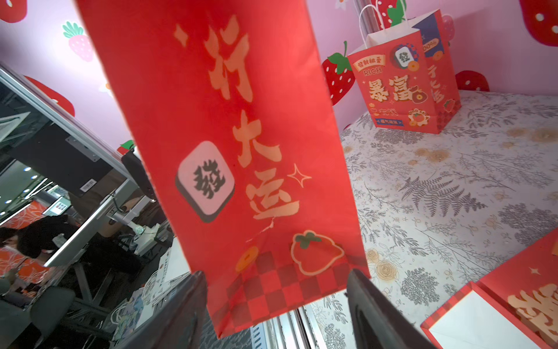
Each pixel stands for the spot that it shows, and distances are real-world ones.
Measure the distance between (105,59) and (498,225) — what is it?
0.56 m

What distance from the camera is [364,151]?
0.69 meters

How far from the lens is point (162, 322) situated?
0.213ft

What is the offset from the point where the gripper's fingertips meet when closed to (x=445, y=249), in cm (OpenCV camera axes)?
(32.6, 8.9, 27.9)

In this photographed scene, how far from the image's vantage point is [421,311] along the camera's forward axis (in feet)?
1.11

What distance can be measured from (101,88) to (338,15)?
0.85 m

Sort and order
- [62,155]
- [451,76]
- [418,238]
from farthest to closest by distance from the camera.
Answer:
[62,155] → [451,76] → [418,238]

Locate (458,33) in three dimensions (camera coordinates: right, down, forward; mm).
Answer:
(497, -348, 528)

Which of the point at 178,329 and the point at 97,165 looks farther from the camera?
the point at 97,165

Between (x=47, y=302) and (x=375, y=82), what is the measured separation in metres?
2.90

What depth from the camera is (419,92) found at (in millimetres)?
516

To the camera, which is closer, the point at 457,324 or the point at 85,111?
the point at 457,324

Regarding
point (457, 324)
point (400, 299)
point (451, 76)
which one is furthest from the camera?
point (451, 76)

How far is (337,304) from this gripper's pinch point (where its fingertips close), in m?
0.42

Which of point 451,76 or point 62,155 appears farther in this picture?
point 62,155

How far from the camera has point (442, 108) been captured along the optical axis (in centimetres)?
53.5

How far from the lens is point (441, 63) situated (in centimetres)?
49.5

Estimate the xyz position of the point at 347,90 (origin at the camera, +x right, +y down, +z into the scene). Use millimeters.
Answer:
(309, -322, 837)

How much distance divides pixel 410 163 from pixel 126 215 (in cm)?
108.1

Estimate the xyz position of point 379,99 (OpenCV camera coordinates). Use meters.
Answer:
(0.336, -0.215, 0.634)

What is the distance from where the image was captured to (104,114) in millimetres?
664

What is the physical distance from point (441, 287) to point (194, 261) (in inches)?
17.37

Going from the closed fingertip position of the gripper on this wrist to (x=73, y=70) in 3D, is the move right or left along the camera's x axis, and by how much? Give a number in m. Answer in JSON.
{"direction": "left", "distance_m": 0.625}

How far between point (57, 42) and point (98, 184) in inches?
18.44

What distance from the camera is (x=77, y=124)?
652 mm

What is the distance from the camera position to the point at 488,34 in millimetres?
476

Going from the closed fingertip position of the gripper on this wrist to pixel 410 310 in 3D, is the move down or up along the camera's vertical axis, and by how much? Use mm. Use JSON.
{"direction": "down", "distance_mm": 181}
